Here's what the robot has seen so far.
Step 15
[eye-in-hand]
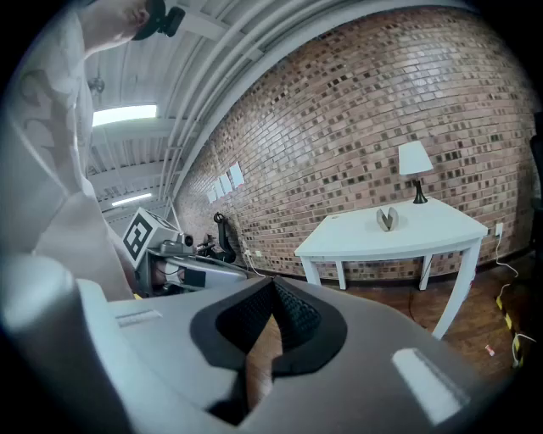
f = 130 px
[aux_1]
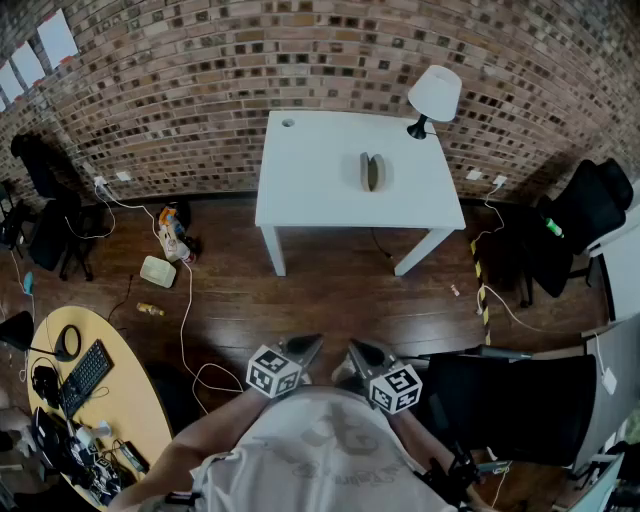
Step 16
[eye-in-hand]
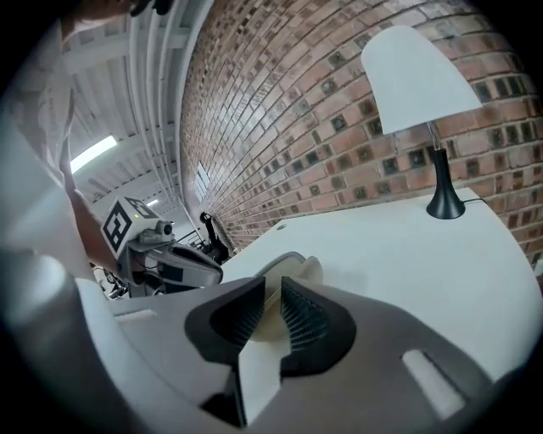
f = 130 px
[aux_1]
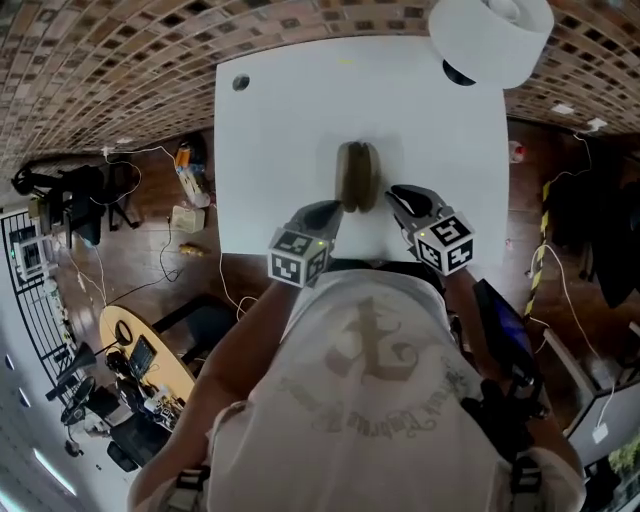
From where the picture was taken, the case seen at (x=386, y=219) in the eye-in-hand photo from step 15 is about 0.493 metres away.
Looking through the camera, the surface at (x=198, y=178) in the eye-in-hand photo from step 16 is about 1.665 metres away.
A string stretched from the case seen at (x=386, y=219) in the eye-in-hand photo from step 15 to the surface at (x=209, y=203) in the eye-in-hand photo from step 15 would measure 2.541 metres.
